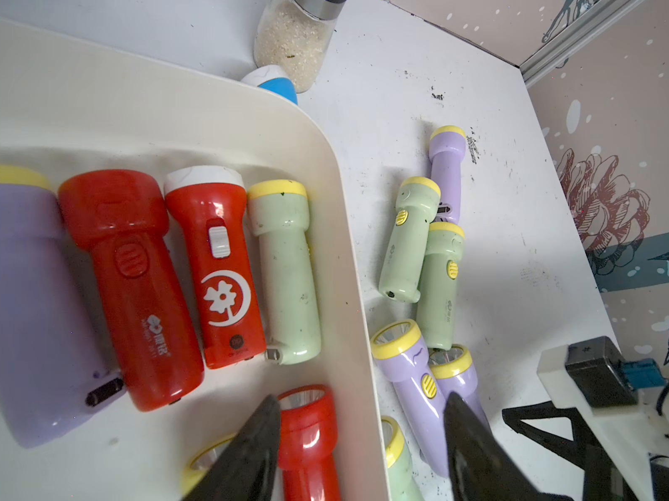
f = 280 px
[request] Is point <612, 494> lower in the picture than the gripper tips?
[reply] yes
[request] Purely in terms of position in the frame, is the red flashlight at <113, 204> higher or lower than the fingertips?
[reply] higher
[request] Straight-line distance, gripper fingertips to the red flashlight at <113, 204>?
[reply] 15.6 cm
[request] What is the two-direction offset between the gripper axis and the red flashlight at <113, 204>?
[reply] 13.0 cm to the left and 3.9 cm up
